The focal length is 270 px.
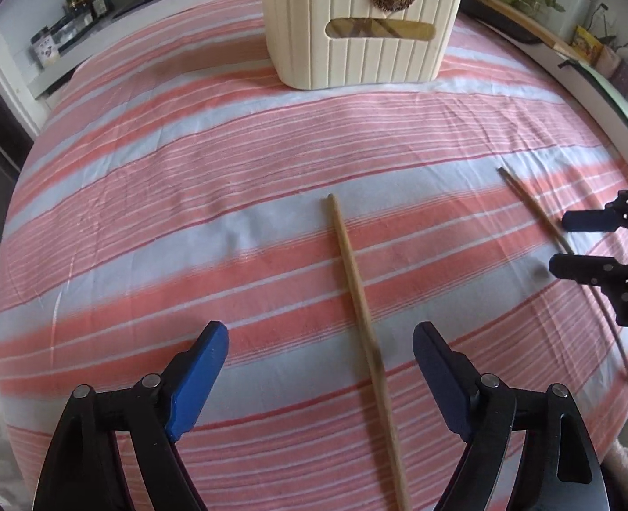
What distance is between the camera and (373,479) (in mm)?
93

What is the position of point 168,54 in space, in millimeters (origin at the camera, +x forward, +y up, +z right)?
(244, 263, -193)

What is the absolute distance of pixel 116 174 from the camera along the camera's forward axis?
0.163 metres

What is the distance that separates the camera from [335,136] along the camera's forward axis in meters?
0.171

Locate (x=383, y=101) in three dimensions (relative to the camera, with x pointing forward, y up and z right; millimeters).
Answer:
(188, 124, 55)

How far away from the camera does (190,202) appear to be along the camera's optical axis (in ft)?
0.497

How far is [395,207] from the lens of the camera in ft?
0.489

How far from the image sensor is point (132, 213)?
0.490ft

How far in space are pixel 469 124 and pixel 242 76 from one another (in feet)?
0.681

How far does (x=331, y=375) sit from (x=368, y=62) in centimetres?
22.4

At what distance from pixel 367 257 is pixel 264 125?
0.391 feet

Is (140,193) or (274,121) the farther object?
(274,121)

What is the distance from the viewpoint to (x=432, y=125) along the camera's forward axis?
18.0 cm

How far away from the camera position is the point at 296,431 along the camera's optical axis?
0.105 metres

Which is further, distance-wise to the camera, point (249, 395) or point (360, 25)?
point (360, 25)

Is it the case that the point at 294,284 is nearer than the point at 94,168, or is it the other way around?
the point at 294,284

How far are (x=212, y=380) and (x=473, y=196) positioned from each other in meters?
0.180

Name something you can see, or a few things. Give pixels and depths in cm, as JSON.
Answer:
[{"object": "striped cloth", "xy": [191, 208], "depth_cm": 15.0}]
